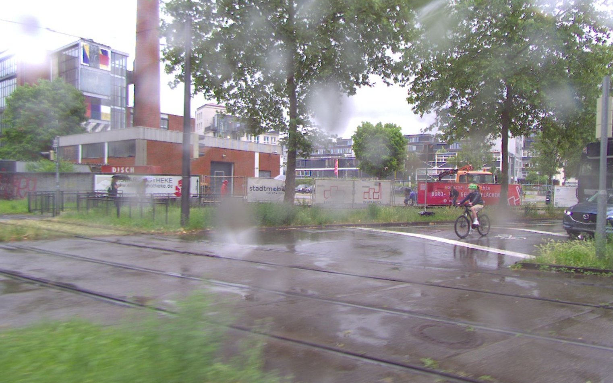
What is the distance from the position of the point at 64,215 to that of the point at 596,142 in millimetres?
17077

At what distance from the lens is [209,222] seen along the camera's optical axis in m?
13.3

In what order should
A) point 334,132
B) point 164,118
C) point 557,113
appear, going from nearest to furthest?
point 334,132 → point 557,113 → point 164,118

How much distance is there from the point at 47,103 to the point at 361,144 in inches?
1402

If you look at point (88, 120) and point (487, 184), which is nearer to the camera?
point (487, 184)

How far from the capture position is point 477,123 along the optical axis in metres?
25.0

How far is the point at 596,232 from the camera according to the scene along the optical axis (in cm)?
760

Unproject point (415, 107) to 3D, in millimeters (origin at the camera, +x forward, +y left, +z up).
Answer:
(22570, -6296, 4637)

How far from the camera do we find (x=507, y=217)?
65.3 feet

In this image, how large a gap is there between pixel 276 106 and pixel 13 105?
38123 mm

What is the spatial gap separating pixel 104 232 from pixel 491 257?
1031 centimetres

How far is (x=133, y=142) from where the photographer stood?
27407mm

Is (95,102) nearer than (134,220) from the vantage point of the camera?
No

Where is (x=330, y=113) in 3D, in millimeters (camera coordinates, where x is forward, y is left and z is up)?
(21697, -1344, 4094)

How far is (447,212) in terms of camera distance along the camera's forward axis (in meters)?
19.3

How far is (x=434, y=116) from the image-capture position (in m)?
21.8

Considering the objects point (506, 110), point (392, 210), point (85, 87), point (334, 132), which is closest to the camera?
point (334, 132)

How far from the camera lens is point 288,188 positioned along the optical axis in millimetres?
18020

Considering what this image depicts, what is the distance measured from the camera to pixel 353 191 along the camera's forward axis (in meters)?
25.3

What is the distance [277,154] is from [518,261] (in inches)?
1264

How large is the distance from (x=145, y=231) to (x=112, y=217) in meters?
2.66

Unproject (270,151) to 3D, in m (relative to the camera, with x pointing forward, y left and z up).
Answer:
(38.01, 3.43, 3.65)

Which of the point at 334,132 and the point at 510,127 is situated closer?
the point at 334,132
